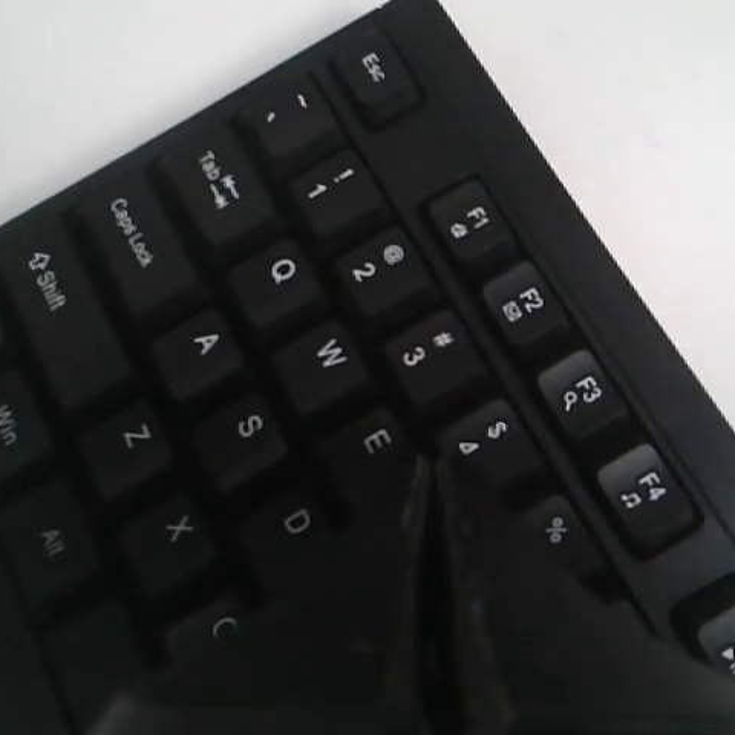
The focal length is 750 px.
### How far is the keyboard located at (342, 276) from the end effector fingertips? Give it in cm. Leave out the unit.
5.3

